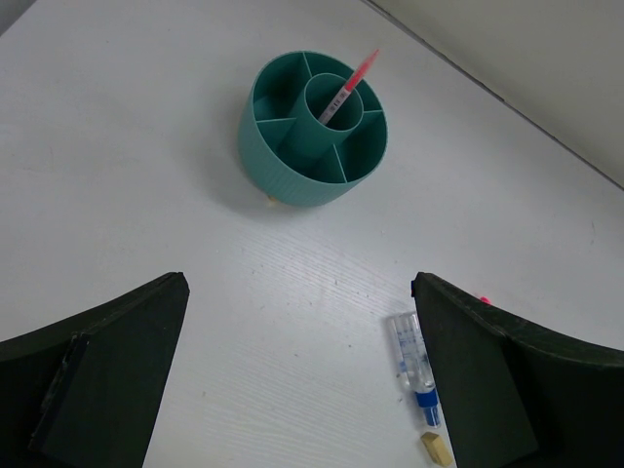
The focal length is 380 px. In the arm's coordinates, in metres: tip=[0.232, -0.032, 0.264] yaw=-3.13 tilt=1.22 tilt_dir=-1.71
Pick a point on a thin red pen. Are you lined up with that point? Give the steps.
Thin red pen: at (351, 83)
Going straight down, the gripper lands at: (212, 327)
Gap right in the picture ≈ 0.096 m
Gap up in the picture ≈ 0.221 m
Picture right, in the arm's axes = (cos(yaw), sin(yaw)) = (cos(-3.13), sin(-3.13)) = (-1.000, -0.012)
Picture up, in the arm's axes = (-sin(yaw), cos(yaw)) = (0.012, -1.000)
Move = gap right × picture right + gap up × picture up = 0.096 × (-1.000, -0.012) + 0.221 × (0.012, -1.000) = (-0.093, -0.222) m
Goal = tip + move = (0.232, -0.032) + (-0.093, -0.222) = (0.139, -0.254) m
Length of the move = √((-0.093)² + (-0.222)²) = 0.241 m
Lined up (within 0.02 m)? 0.241 ≥ 0.02, so no
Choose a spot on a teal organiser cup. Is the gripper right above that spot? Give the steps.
Teal organiser cup: at (282, 180)
Going straight down, the gripper lands at: (212, 327)
Gap right in the picture ≈ 0.048 m
Gap up in the picture ≈ 0.136 m
Picture right, in the arm's axes = (cos(yaw), sin(yaw)) = (cos(-3.13), sin(-3.13)) = (-1.000, -0.012)
Picture up, in the arm's axes = (-sin(yaw), cos(yaw)) = (0.012, -1.000)
Move = gap right × picture right + gap up × picture up = 0.048 × (-1.000, -0.012) + 0.136 × (0.012, -1.000) = (-0.046, -0.137) m
Goal = tip + move = (0.232, -0.032) + (-0.046, -0.137) = (0.186, -0.169) m
Length of the move = √((-0.046)² + (-0.137)²) = 0.145 m
Lined up (within 0.02 m)? 0.145 ≥ 0.02, so no
